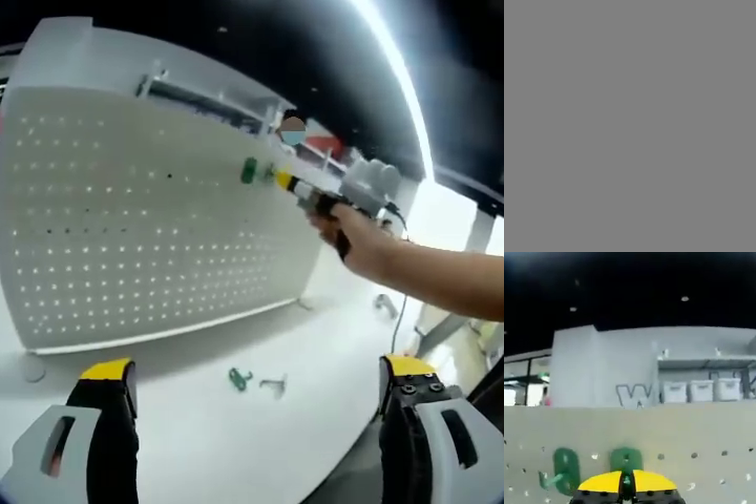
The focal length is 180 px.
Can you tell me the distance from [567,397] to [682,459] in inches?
104.91

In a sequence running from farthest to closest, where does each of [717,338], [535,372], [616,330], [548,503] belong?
[535,372]
[616,330]
[717,338]
[548,503]

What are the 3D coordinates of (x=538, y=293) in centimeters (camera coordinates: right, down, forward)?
(-133.8, -128.7, 219.1)

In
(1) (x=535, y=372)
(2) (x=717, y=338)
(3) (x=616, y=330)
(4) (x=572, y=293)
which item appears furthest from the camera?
(1) (x=535, y=372)

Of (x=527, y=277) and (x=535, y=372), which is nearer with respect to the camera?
(x=527, y=277)

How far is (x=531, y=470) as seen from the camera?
0.13 metres

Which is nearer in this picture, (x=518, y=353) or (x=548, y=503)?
(x=548, y=503)

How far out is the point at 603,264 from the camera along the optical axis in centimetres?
189.2

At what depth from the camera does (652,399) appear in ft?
8.51

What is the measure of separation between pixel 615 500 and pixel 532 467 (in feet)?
0.37

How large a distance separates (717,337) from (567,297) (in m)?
2.42

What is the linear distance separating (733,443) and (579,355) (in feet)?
9.21

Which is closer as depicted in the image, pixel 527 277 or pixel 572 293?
pixel 527 277

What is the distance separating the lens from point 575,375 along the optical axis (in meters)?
2.67

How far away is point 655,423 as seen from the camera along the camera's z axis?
0.13 meters

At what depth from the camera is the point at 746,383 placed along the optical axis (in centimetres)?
244.0

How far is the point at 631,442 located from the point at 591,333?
288.9cm

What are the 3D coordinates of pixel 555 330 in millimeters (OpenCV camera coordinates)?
(-1338, -871, 2971)

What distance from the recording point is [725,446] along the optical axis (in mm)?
119

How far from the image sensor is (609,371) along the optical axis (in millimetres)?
2785

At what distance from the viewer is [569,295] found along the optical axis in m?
2.33

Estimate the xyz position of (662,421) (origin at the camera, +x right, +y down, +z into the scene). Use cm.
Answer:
(2.4, 3.2, 13.0)

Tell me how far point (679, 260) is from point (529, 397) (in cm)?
366.6
